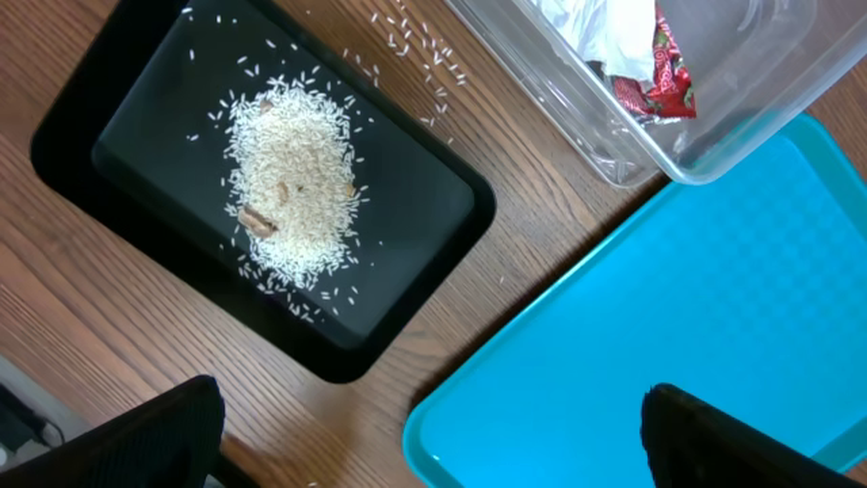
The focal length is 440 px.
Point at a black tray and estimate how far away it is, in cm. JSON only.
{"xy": [115, 156], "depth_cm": 32.2}
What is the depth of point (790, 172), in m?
0.34
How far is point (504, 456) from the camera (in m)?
0.38
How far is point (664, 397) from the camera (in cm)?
8.8
